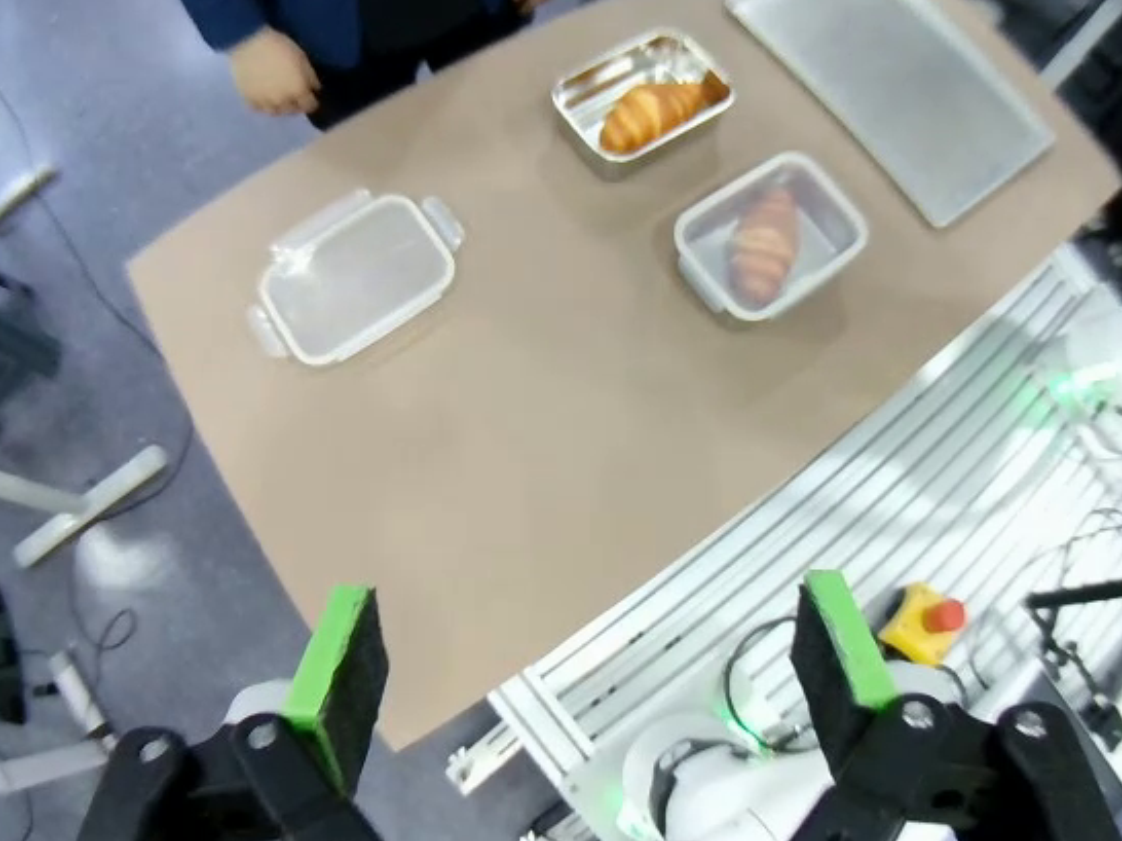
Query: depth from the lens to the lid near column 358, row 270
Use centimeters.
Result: About 73.2 cm.
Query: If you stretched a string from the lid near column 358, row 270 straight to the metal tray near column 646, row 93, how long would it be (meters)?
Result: About 0.362 m.
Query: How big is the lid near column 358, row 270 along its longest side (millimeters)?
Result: About 226 mm.
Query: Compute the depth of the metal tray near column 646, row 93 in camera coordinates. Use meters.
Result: About 0.771 m.
